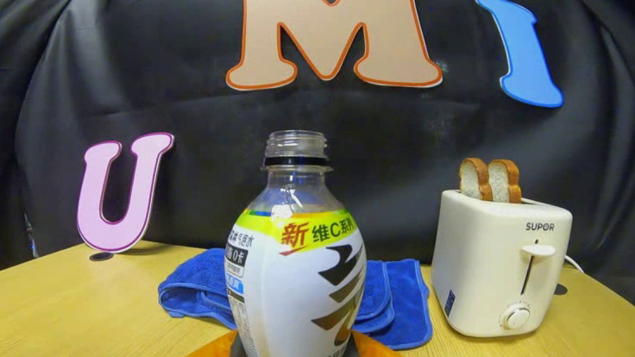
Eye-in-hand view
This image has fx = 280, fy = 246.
Prompt: Locate a folded blue towel with one point.
Response: <387, 302>

Prompt: Point to the toaster.
Response: <500, 267>

Prompt: How far into the scene is point <387, 310>, counting from the camera? Answer in cm.
Response: The estimated depth of point <387, 310> from the camera is 26.3 centimetres.

Prompt: Is point <272, 15> set back farther from the camera than point <352, 247>?
Response: yes

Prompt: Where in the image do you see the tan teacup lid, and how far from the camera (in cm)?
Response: I don't see any tan teacup lid in this image.

